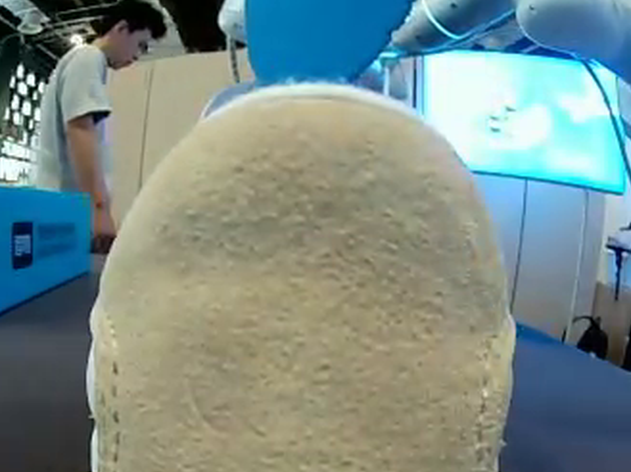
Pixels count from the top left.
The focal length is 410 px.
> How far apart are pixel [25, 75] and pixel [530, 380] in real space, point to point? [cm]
The distance separating pixel [25, 75] and pixel [530, 380] is roughly 758.6 cm.
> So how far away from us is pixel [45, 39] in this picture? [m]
Along the camera's viewing axis, pixel [45, 39] is 5.073 m out.
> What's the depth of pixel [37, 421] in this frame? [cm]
From the viewpoint of this photo, pixel [37, 421] is 16.0 cm away.
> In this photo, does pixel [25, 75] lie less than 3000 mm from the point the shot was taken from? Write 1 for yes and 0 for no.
0
